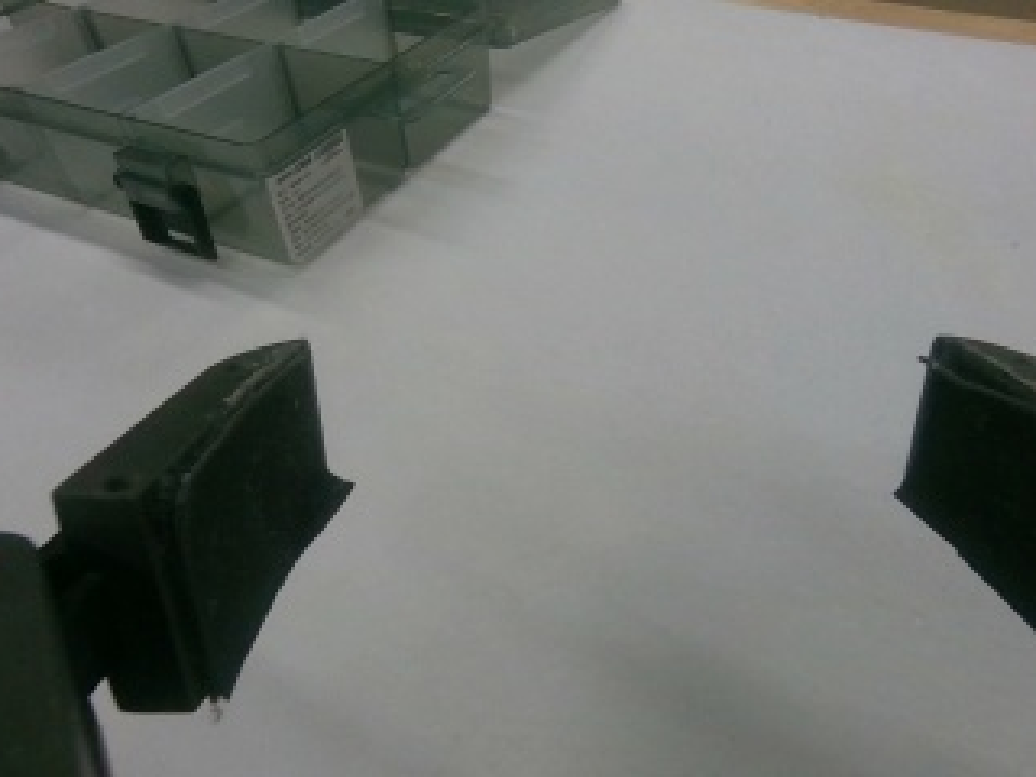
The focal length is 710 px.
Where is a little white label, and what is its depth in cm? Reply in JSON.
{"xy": [315, 192], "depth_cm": 21.2}
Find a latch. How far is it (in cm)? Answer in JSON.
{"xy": [153, 176], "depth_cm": 20.1}
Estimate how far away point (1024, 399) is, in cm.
7.9
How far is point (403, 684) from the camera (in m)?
0.132
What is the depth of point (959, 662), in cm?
13.0
